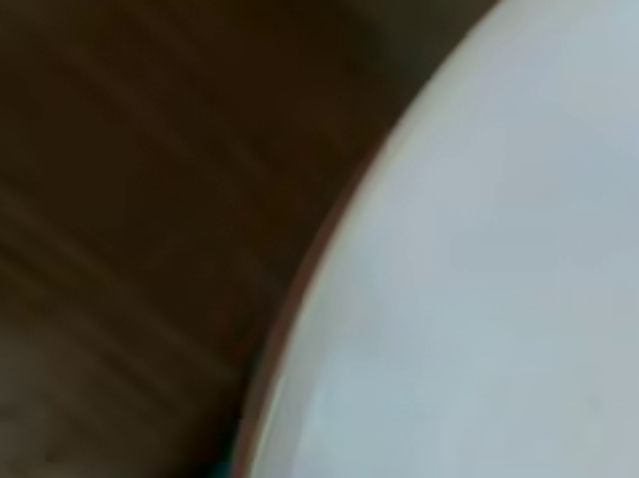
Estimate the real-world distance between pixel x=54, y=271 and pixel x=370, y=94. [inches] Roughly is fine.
~4 in
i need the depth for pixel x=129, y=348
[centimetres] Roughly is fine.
~26 cm
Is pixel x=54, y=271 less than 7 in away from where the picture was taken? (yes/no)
No
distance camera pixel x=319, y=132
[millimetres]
~274 mm
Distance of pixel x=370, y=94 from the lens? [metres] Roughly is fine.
~0.28 m
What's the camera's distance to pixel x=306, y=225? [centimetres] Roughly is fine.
~28 cm
